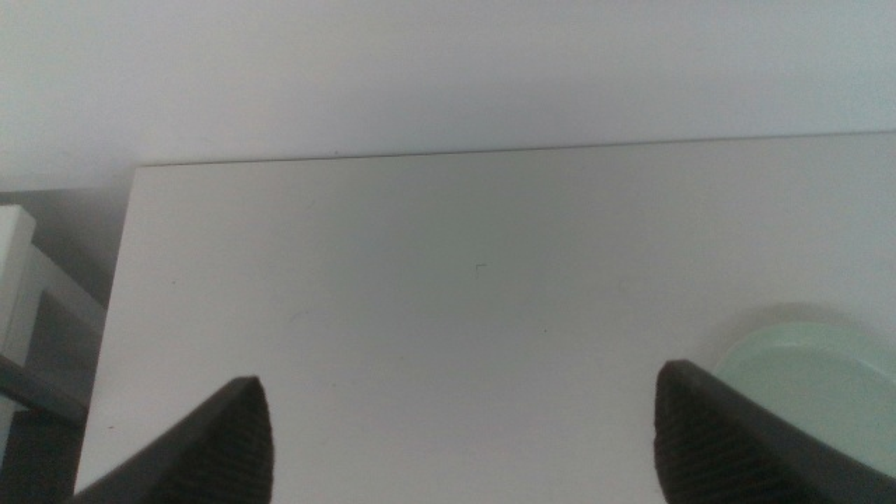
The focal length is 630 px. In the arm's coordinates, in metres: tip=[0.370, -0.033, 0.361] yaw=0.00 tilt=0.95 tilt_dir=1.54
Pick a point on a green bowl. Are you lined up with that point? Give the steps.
Green bowl: at (819, 392)
Spot straight below the gripper: below the picture
Offset right in the picture ≈ 0.272 m
Offset up in the picture ≈ 0.113 m
Picture right, in the arm's axes = (cos(yaw), sin(yaw)) = (cos(0.00), sin(0.00)) = (1.000, 0.000)
Picture up, in the arm's axes = (-sin(yaw), cos(yaw)) = (0.000, 1.000)
Move = offset right · picture right + offset up · picture up = 0.272 · (1.000, 0.000) + 0.113 · (0.000, 1.000) = (0.272, 0.113) m
Goal = tip + move = (0.370, -0.033) + (0.272, 0.113) = (0.642, 0.080) m
Distance to move = √(0.272² + 0.113²) = 0.295 m
Lined up (within 0.02 m)? 0.295 ≥ 0.02, so no
